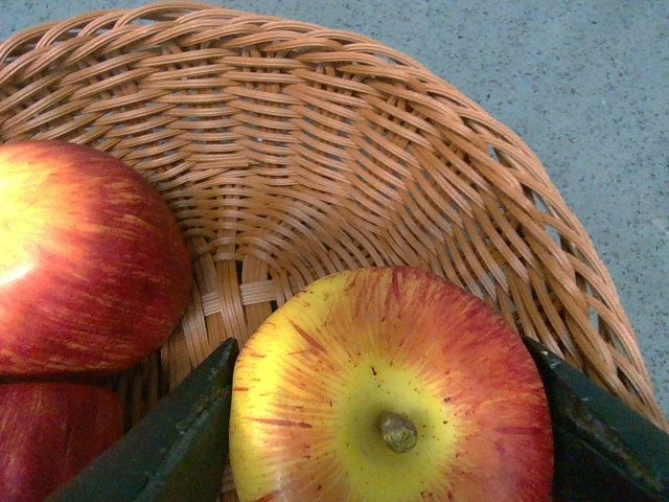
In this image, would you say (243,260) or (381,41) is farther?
(381,41)

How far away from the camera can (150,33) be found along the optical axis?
14.2 centimetres

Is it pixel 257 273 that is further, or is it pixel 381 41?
pixel 381 41

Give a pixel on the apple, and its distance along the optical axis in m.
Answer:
[393, 355], 0.077 m

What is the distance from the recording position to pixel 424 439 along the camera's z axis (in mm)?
73

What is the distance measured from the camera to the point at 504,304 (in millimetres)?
134

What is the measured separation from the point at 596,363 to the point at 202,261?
5.44 inches

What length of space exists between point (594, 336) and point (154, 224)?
5.00 inches

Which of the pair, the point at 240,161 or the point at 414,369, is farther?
the point at 240,161

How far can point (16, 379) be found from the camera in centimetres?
10.1

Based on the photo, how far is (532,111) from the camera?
221 millimetres

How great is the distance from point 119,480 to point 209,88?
0.137 meters

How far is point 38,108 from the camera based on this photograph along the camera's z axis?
13.9 cm

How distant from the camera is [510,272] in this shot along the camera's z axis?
13.4cm

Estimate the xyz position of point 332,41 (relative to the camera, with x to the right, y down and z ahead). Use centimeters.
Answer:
(0.0, -7.4, 14.2)

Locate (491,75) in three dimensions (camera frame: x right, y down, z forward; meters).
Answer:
(0.087, -0.100, 0.228)

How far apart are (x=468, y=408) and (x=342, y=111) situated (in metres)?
0.114

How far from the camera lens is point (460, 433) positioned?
0.073 metres
